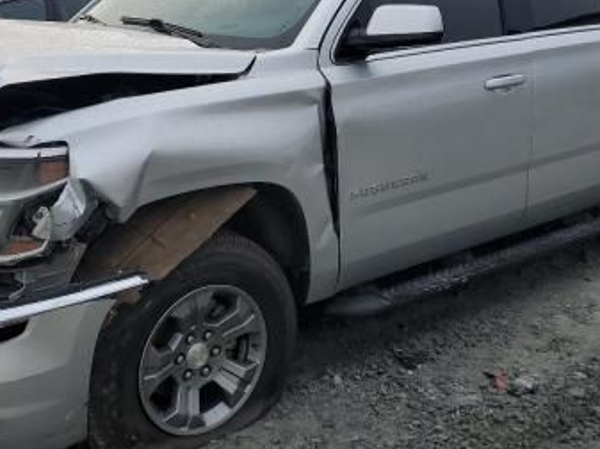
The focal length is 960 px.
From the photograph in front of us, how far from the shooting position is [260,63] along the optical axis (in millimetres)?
3444

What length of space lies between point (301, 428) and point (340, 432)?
0.49 feet

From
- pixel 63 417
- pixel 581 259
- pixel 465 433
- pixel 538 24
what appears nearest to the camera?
pixel 63 417

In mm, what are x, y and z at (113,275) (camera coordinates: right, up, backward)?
(-585, -158, -2995)

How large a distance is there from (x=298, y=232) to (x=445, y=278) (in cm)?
91

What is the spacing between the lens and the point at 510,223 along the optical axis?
4525 millimetres

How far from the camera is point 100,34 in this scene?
3.72m

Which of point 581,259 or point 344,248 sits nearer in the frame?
point 344,248

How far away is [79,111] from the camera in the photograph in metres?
3.00

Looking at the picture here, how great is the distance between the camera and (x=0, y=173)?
9.29ft

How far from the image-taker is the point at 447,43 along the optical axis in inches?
161

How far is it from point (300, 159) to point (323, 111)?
22 cm

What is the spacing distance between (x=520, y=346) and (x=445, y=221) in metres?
0.76

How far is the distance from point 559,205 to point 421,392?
1388 millimetres

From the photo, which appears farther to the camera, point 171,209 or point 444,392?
point 444,392

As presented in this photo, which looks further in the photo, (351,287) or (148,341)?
(351,287)

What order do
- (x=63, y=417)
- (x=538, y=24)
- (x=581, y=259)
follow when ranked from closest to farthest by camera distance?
1. (x=63, y=417)
2. (x=538, y=24)
3. (x=581, y=259)

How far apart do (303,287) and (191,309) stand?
0.60 meters

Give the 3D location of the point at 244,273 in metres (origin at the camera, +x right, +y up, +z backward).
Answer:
(-0.20, -0.17, -3.39)

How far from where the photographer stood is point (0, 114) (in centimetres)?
305

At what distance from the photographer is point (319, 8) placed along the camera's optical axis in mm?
3695

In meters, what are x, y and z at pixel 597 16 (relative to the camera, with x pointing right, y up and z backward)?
(1.50, 1.05, -4.81)

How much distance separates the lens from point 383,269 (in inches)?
158
